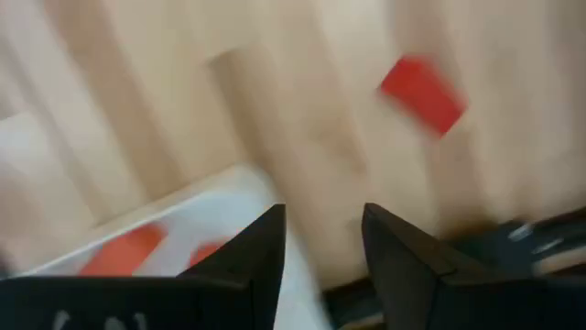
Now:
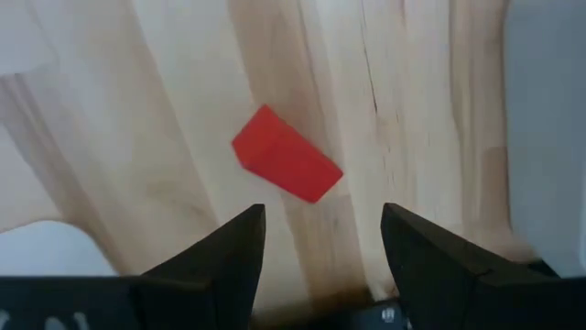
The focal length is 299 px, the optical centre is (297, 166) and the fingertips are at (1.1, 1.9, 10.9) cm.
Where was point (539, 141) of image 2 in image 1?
out of view
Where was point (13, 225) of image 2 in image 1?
[213, 172]
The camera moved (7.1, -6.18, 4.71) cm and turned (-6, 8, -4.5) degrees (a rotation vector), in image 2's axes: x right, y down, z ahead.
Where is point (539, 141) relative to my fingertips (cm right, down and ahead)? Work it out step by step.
Match in image 1: out of view, so can't triangulate
Depth by eye ≈ 16.2 cm
Right of the camera ≈ 13.3 cm
Down from the camera ≈ -1.4 cm
Offset = (right, down, depth) − fingertips = (13.3, -1.4, 16.2) − (1.1, 1.9, 10.9) = (12.2, -3.3, 5.3) cm
Between the fingers? no
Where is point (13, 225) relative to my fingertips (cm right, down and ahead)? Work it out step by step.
Match in image 1: (213, 172)
Lens distortion: small
Without the rotation = (213, 172) rotated by (6, -8, 4.5) degrees = (166, 131)
Disparity in x = 166 − 13 = 153 px
Pixels from centre = 166 − 297 = -131 px
Depth = (focal length × move right − pixels from centre × move ahead) ÷ disparity = (299 × 7.1 − (-131) × 4.71) ÷ 153 = (2122.9 − (-617.01)) ÷ 153 = 2739.91 ÷ 153 = 17.9 cm
Right of the camera ≈ -17.2 cm
Down from the camera ≈ 3.6 cm
Offset = (right, down, depth) − fingertips = (-17.2, 3.6, 17.9) − (1.1, 1.9, 10.9) = (-18.3, 1.7, 7.0) cm
Between the fingers? no
